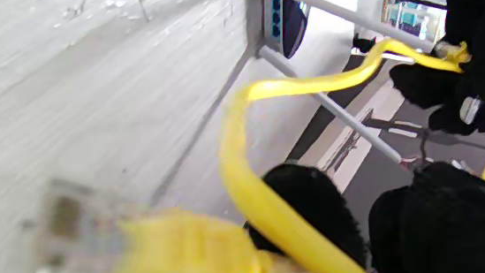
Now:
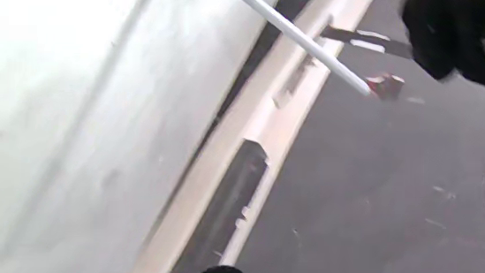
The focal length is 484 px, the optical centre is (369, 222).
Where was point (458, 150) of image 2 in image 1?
hidden
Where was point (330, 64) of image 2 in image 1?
[373, 141]
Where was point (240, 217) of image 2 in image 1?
hidden
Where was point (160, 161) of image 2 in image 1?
[225, 215]
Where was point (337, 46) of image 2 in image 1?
[377, 131]
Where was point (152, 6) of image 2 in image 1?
[233, 91]
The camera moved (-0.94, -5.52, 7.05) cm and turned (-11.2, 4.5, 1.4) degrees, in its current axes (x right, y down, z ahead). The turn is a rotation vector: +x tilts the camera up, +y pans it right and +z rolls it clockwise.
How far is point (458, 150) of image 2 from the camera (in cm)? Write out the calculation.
Same point in image 1: hidden, so can't triangulate
Depth ≈ 69.5 cm
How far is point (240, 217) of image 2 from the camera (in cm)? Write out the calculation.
Same point in image 1: hidden, so can't triangulate
Depth ≈ 57.8 cm
